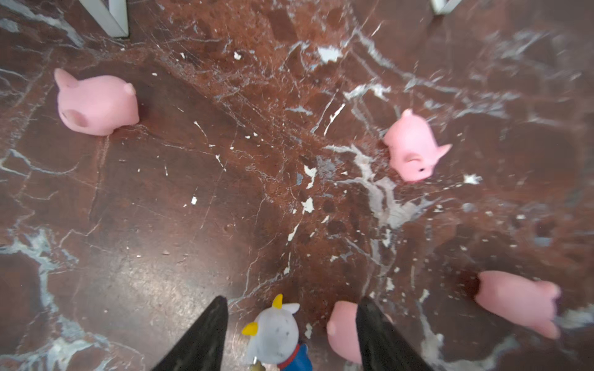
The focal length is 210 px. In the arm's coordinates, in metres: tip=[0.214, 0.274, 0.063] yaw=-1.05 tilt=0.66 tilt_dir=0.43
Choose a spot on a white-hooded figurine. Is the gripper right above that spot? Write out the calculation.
White-hooded figurine: at (276, 333)
Going straight down, the gripper lands at: (281, 278)
Error right in the picture ≈ -0.004 m
Error up in the picture ≈ -0.024 m
Picture right, in the arm's axes = (cos(yaw), sin(yaw)) = (cos(-1.05), sin(-1.05)) = (0.498, -0.867)
Picture up, in the arm's axes = (-sin(yaw), cos(yaw)) = (0.867, 0.498)
Move = error right · picture right + error up · picture up = -0.004 · (0.498, -0.867) + (-0.024) · (0.867, 0.498) = (-0.023, -0.008) m
Target = tip + move = (0.214, 0.274) + (-0.023, -0.008) = (0.191, 0.266) m
Length of the move = √((-0.023)² + (-0.008)²) = 0.024 m
Lined up (within 0.02 m)? 0.024 ≥ 0.02, so no
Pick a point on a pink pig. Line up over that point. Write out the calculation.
Pink pig: at (342, 330)
Going straight down, the gripper lands at: (281, 278)
Error right in the picture ≈ 0.036 m
Error up in the picture ≈ -0.025 m
Picture right, in the arm's axes = (cos(yaw), sin(yaw)) = (cos(-1.05), sin(-1.05)) = (0.498, -0.867)
Picture up, in the arm's axes = (-sin(yaw), cos(yaw)) = (0.867, 0.498)
Move = error right · picture right + error up · picture up = 0.036 · (0.498, -0.867) + (-0.025) · (0.867, 0.498) = (-0.004, -0.044) m
Target = tip + move = (0.214, 0.274) + (-0.004, -0.044) = (0.210, 0.230) m
Length of the move = √((-0.004)² + (-0.044)²) = 0.044 m
Lined up already (within 0.02 m)? 0.044 ≥ 0.02, so no
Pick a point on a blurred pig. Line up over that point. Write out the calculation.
Blurred pig: at (517, 301)
Going straight down, the gripper lands at: (281, 278)
Error right in the picture ≈ 0.160 m
Error up in the picture ≈ -0.013 m
Picture right, in the arm's axes = (cos(yaw), sin(yaw)) = (cos(-1.05), sin(-1.05)) = (0.498, -0.867)
Picture up, in the arm's axes = (-sin(yaw), cos(yaw)) = (0.867, 0.498)
Move = error right · picture right + error up · picture up = 0.160 · (0.498, -0.867) + (-0.013) · (0.867, 0.498) = (0.068, -0.145) m
Target = tip + move = (0.214, 0.274) + (0.068, -0.145) = (0.282, 0.129) m
Length of the move = √(0.068² + (-0.145)²) = 0.160 m
Lined up already (within 0.02 m)? 0.160 ≥ 0.02, so no
